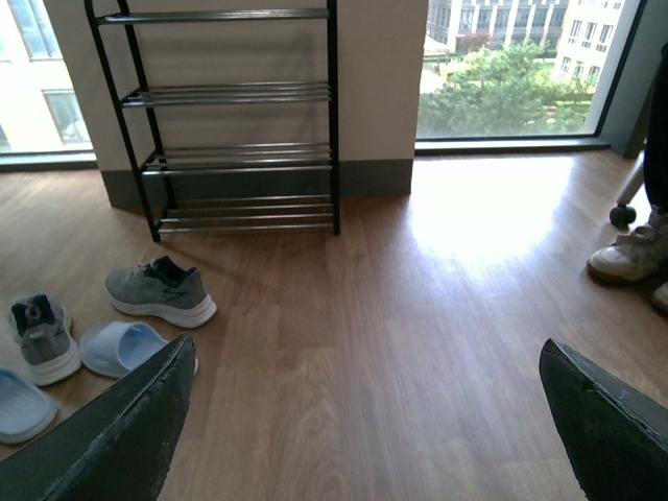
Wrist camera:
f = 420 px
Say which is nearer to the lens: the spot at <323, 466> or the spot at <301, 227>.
The spot at <323, 466>.
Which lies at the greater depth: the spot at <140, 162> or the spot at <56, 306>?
The spot at <140, 162>.
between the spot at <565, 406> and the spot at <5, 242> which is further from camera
The spot at <5, 242>.
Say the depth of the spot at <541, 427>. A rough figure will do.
Approx. 65 cm.
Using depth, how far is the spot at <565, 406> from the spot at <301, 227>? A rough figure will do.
Approx. 107 cm.
